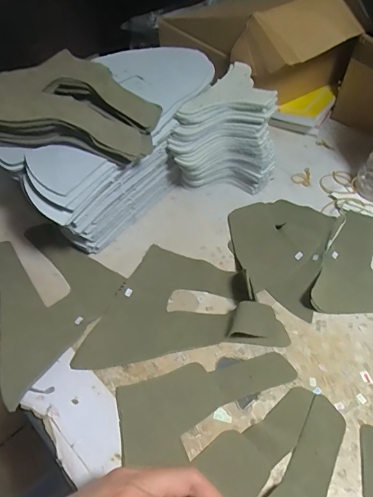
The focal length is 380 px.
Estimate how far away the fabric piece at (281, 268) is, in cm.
41.1
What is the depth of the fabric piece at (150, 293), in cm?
36.6
